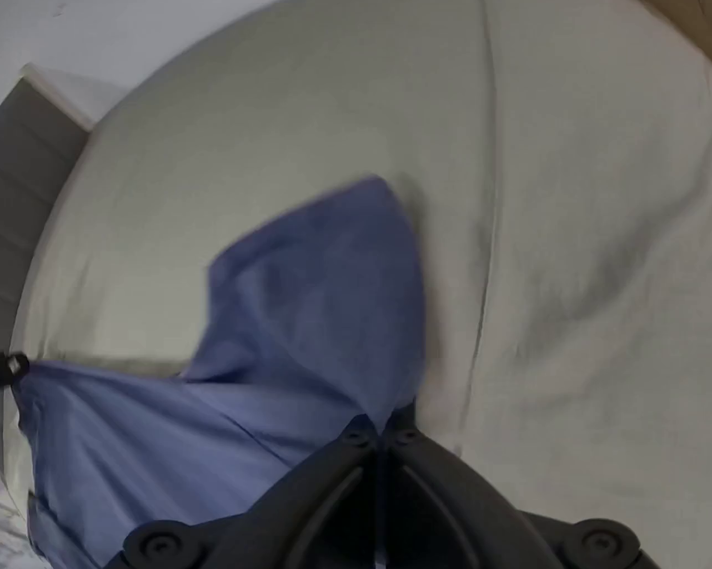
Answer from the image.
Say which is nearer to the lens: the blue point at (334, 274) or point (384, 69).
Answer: In the depth comparison of the blue point at (334, 274) and point (384, 69), the closer one is the blue point at (334, 274).
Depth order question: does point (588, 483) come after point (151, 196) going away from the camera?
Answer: No
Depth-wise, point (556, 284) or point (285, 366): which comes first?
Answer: In the depth comparison of point (556, 284) and point (285, 366), the closer one is point (556, 284).
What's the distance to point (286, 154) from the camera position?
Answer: Measured from the camera, point (286, 154) is 268mm away.
